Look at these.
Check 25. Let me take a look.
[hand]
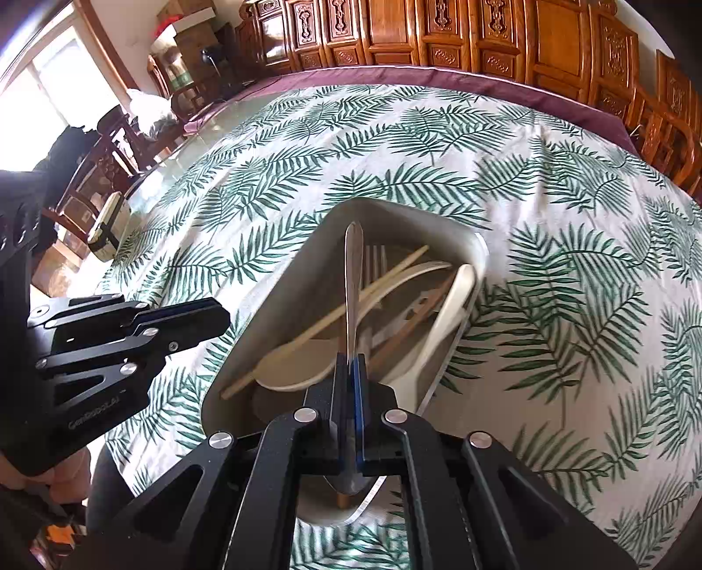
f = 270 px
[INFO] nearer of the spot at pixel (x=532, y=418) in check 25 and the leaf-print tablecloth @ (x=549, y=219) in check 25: The spot at pixel (x=532, y=418) in check 25.
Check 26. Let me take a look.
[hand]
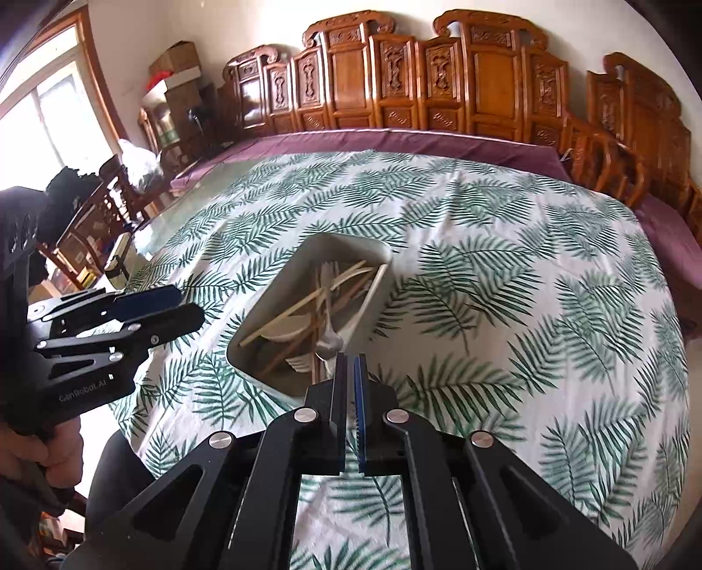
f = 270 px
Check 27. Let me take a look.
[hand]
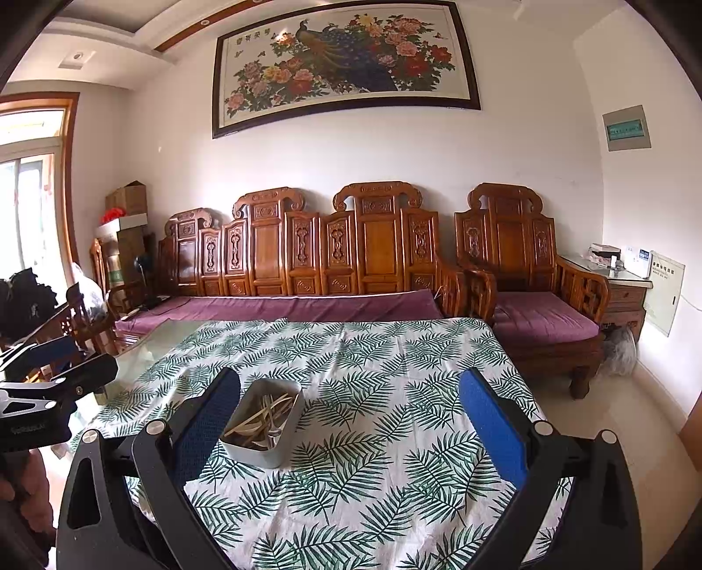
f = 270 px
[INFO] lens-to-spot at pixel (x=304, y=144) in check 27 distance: 149.0 centimeters.
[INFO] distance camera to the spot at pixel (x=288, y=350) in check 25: 18.2 centimeters.
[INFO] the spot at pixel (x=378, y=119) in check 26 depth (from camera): 111.9 centimeters.
